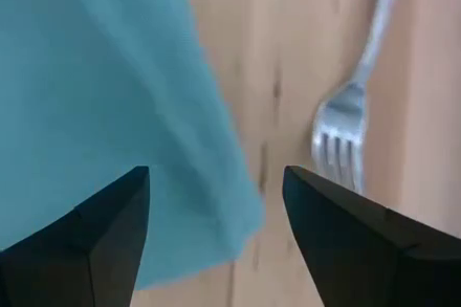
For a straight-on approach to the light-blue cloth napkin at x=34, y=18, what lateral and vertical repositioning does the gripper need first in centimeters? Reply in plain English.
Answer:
7.5 cm left and 4.6 cm up to line up with the light-blue cloth napkin.
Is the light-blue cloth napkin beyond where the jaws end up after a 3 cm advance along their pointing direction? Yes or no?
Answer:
Yes
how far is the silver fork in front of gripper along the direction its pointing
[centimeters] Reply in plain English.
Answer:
The silver fork: 6.4 cm.
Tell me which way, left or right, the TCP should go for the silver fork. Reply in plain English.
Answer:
I'd say right.
